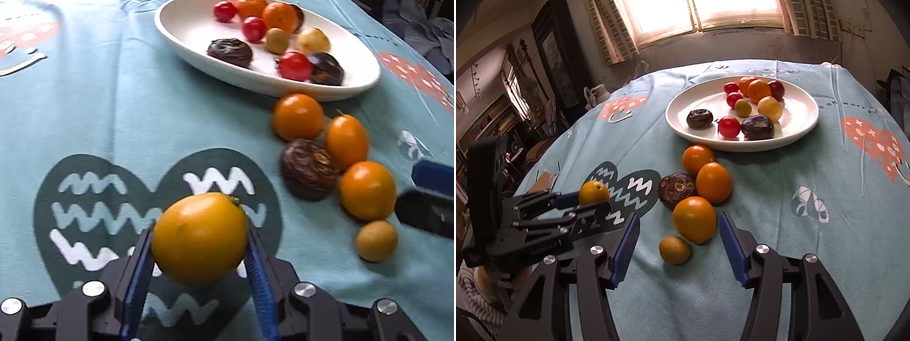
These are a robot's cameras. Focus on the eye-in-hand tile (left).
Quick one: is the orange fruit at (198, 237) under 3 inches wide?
Yes.
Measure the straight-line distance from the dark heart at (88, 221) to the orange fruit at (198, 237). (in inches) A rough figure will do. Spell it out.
Three inches.
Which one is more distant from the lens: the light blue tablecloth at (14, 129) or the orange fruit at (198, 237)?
The light blue tablecloth.
